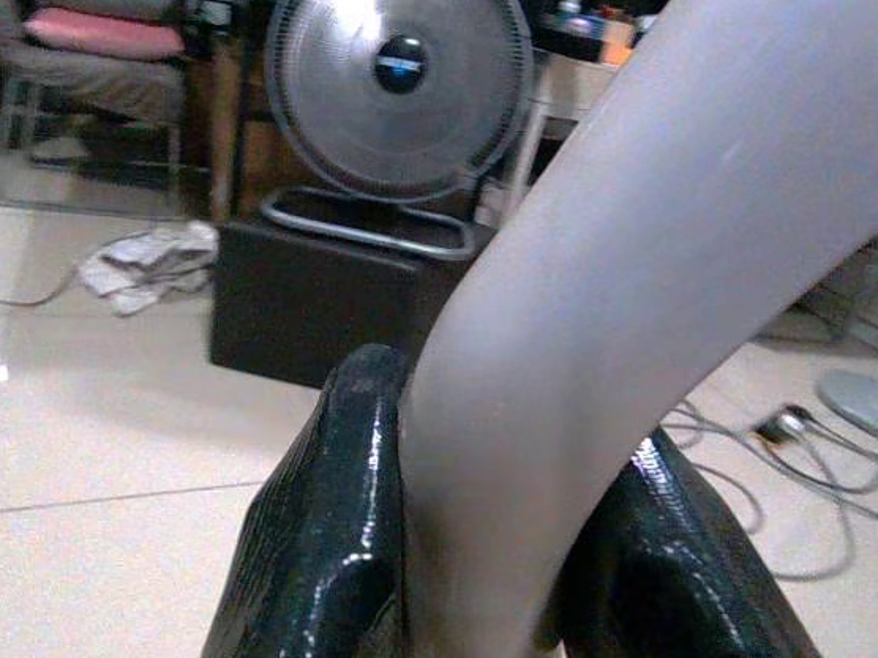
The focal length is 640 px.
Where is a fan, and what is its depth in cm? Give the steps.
Location: (401, 52)
Edge pixels: (267, 62), (521, 114)
Apparent size = √((521 - 267)² + (114 - 62)²) = 259 px
Physical size ≈ 41.1 cm
Distance = focal length × physical size / apparent size = 640 × 41.1 / 259 = 101.6 cm
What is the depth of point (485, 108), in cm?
102.7
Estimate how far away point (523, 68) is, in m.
1.027
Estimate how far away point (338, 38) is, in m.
0.981
